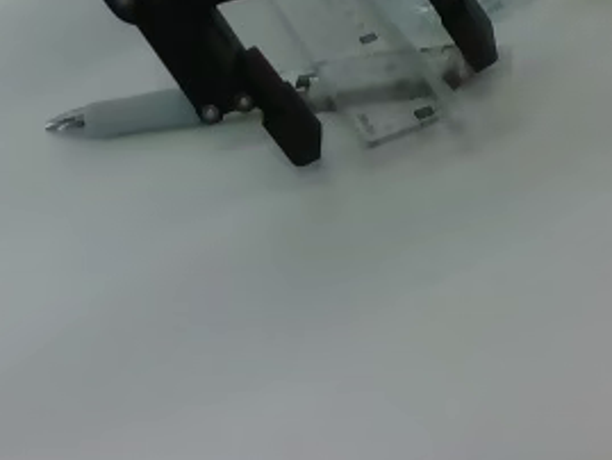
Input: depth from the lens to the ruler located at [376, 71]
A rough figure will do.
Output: Around 41 cm
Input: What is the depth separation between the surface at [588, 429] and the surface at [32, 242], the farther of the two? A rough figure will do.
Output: Around 10 cm
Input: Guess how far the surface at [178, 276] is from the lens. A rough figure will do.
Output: Around 38 cm
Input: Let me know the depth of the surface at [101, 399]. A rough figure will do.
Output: Around 36 cm
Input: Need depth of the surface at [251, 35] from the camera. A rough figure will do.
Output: Around 46 cm
